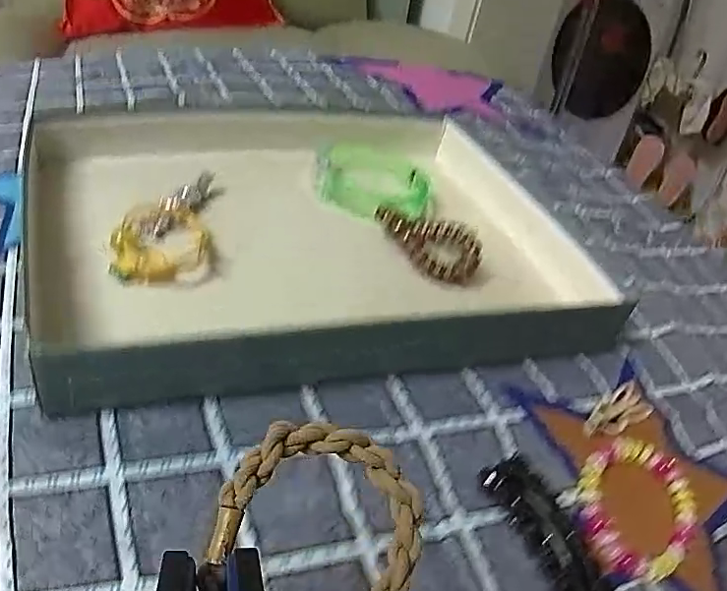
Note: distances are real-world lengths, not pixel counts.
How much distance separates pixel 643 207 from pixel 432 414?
0.40m

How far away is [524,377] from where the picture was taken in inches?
11.14

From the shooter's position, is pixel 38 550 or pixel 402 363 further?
pixel 402 363

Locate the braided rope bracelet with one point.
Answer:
[330,517]

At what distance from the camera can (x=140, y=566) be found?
0.531ft

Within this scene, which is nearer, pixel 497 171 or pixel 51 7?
pixel 497 171

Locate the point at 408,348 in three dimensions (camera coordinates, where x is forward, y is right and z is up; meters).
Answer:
(0.248, 0.019, -0.021)

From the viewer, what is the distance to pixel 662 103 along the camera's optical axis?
208.5cm

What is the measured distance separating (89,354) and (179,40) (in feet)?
2.98

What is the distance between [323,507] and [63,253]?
0.570 ft

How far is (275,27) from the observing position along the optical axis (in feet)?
3.52

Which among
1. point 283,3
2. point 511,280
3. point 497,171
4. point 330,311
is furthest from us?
point 283,3

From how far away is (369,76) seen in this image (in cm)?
59.7

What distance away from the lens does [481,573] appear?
19.4 cm

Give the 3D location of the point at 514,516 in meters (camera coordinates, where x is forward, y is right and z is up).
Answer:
(0.211, 0.059, -0.078)

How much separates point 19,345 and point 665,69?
2.44m

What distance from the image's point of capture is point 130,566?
16.1cm

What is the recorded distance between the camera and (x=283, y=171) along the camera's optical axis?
1.233ft
